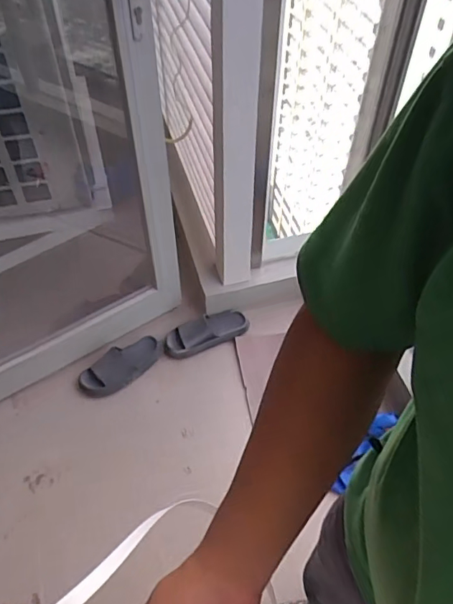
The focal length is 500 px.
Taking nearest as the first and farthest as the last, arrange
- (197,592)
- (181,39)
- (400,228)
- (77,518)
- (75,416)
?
(400,228)
(197,592)
(181,39)
(77,518)
(75,416)

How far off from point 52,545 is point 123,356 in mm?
566

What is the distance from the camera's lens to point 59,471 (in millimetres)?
1365

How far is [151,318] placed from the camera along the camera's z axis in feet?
5.301

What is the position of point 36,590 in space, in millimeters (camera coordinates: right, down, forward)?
(-473, 717, 1195)

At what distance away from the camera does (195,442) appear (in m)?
1.423

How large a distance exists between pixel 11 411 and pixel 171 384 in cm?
49.4

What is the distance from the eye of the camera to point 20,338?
1894 mm

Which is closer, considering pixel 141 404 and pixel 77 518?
pixel 77 518

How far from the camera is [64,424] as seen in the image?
4.728 feet

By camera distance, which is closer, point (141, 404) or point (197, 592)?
point (197, 592)

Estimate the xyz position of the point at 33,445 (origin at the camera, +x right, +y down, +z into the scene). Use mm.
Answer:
(-549, 409, 1391)

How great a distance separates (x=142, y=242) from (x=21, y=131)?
564 mm

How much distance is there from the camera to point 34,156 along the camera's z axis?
4.674 ft

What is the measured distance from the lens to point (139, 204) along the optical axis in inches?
62.81

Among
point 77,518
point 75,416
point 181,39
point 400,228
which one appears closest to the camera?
point 400,228

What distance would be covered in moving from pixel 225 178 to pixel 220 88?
10.43 inches

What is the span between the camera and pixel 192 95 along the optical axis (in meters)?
1.315

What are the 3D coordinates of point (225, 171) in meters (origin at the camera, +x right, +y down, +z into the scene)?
(-0.003, -0.349, 1.377)

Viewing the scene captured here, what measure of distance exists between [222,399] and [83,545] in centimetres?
55.0

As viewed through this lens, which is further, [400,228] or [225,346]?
[225,346]

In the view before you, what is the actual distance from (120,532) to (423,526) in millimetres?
1209

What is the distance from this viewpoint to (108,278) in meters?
1.865
